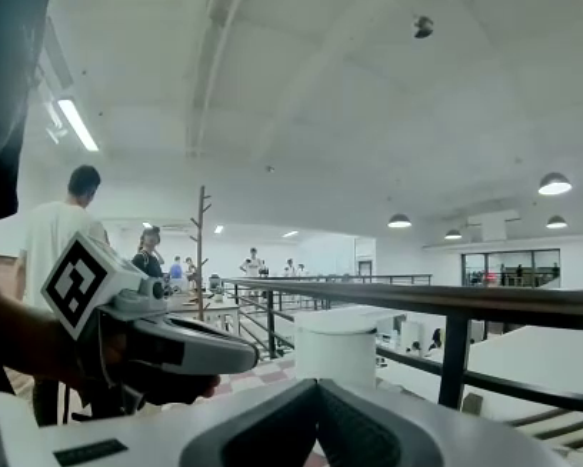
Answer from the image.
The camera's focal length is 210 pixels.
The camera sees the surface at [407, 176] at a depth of 190.5 inches.
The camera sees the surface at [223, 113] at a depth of 132.1 inches.
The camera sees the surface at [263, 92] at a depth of 116.9 inches.
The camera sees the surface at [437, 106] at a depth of 109.2 inches.
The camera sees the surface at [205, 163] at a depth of 173.6 inches.
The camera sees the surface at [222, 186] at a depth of 182.1 inches.
